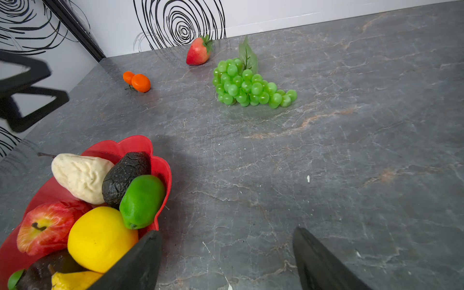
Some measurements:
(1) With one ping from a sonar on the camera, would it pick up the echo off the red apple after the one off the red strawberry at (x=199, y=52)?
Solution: no
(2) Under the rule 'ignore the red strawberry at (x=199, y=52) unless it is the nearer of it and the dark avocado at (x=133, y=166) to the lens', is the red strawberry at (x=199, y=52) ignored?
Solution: yes
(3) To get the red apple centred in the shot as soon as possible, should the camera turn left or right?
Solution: left
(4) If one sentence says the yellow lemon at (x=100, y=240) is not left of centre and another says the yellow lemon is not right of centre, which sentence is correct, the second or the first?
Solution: the second
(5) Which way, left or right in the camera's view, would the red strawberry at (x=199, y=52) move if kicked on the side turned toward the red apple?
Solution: right
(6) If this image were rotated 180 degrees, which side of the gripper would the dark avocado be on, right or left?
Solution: right
